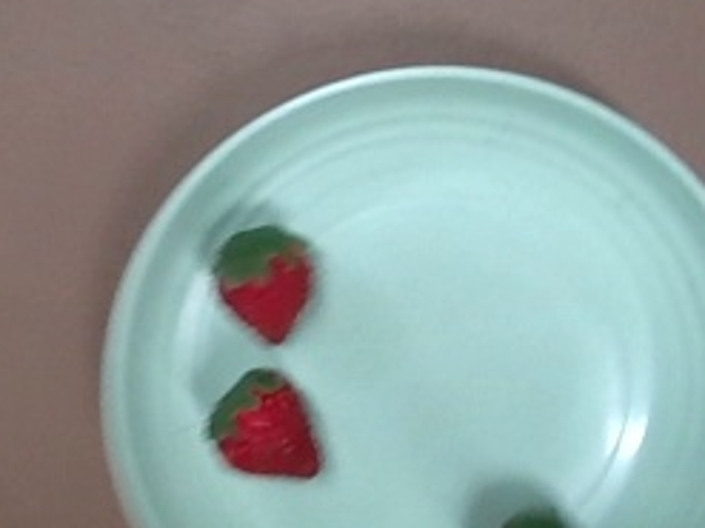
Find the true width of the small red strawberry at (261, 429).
37 millimeters

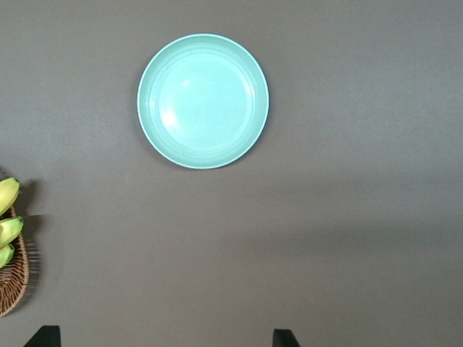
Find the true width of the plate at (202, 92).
198 millimeters

